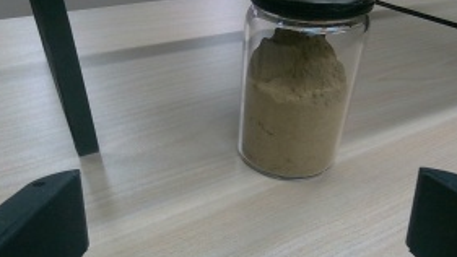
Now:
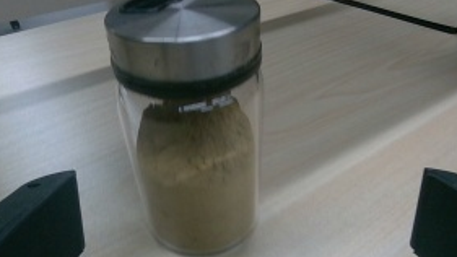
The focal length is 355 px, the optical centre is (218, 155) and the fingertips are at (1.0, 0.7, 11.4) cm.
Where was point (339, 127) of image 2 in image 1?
[400, 103]
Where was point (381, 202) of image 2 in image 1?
[445, 159]
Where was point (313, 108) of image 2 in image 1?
[374, 86]
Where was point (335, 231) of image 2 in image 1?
[405, 175]
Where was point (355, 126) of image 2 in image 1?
[416, 103]
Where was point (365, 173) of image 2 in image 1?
[428, 137]
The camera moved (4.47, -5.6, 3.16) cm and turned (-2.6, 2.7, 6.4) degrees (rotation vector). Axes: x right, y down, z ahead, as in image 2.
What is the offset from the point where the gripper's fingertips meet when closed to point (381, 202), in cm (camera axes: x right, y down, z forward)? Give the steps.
Match in image 1: (445, 159)
Lens distortion: small
With the camera's turn undone = (445, 159) rotated by (2.6, -2.7, -6.4) degrees = (421, 119)
Shift in y = 119 - 202 = -83 px
Pixels from centre = 119 - 155 = -36 px
Depth = (focal length * move down - pixels from centre * move ahead) / shift = (355 * (-5.6) - (-36) * 3.16) / (-83) = (-1988 - (-113.76)) / (-83) = -1874.24 / (-83) = 22.6 cm
Right of the camera = (x - centre x) * depth / focal length = (381 - 218) * 22.6 / 355 = 10.4 cm
Down from the camera = (y - centre y) * depth / focal length = (202 - 155) * 22.6 / 355 = 3.0 cm
Offset = (right, down, depth) - fingertips = (10.4, 3.0, 22.6) - (1.0, 0.7, 11.4) = (9.4, 2.3, 11.2) cm
Would the fingertips close on that exact spot? no
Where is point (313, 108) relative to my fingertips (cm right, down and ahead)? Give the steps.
Match in image 1: (374, 86)
Lens distortion: small
With the camera's turn undone = (374, 86) rotated by (2.6, -2.7, -6.4) degrees = (347, 55)
Shift in y = 55 - 108 = -53 px
Pixels from centre = 55 - 155 = -100 px
Depth = (focal length * move down - pixels from centre * move ahead) / shift = (355 * (-5.6) - (-100) * 3.16) / (-53) = (-1988 - (-316)) / (-53) = -1672 / (-53) = 31.5 cm
Right of the camera = (x - centre x) * depth / focal length = (313 - 218) * 31.5 / 355 = 8.4 cm
Down from the camera = (y - centre y) * depth / focal length = (108 - 155) * 31.5 / 355 = -4.2 cm
Offset = (right, down, depth) - fingertips = (8.4, -4.2, 31.5) - (1.0, 0.7, 11.4) = (7.4, -4.9, 20.1) cm
Would the fingertips close on that exact spot? no
